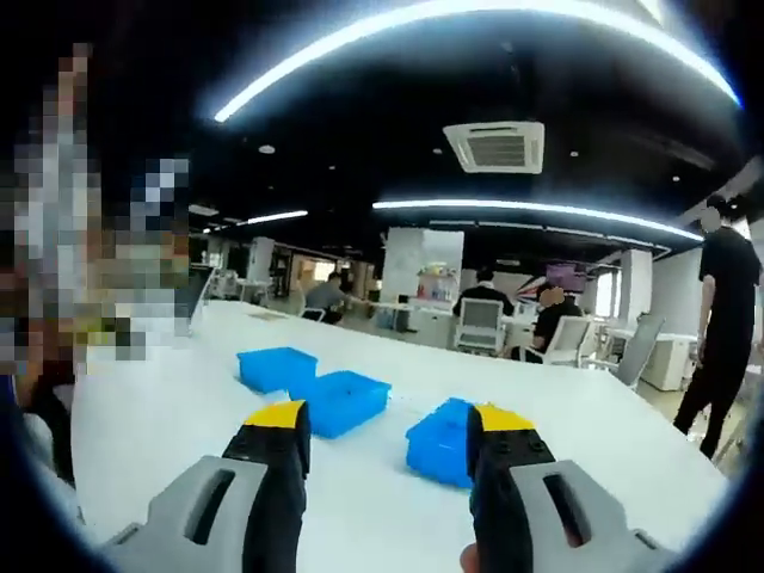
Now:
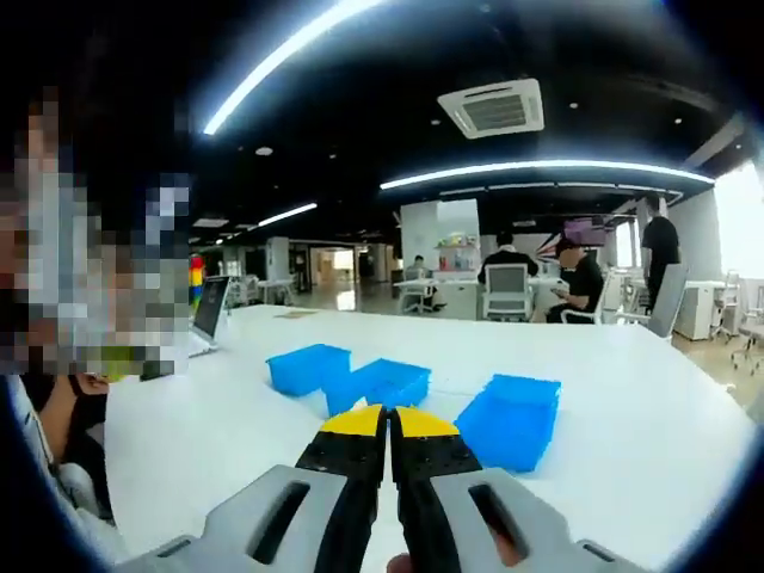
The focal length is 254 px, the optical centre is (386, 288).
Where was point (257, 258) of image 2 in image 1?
[240, 255]
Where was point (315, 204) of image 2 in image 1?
[306, 212]
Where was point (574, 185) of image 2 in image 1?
[562, 231]
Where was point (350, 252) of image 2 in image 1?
[332, 265]
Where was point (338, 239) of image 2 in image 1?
[323, 250]
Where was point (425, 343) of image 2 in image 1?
[390, 362]
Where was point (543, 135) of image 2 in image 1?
[539, 179]
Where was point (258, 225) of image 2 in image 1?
[247, 221]
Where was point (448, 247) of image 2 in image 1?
[428, 276]
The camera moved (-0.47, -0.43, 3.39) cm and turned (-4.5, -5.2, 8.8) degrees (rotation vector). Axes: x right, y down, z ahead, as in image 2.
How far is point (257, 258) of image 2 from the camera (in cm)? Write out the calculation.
In image 1: (240, 255)
Lens distortion: too large to triangulate
Depth by eye ≈ 487.4 cm
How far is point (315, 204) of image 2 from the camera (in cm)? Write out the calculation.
In image 1: (306, 212)
Lens distortion: small
With the camera's turn undone = (306, 212) rotated by (4.5, 5.2, -8.8) degrees = (317, 204)
Shift in x = 317 - 315 = 2 px, too small to triangulate
Depth by eye ≈ 468.4 cm
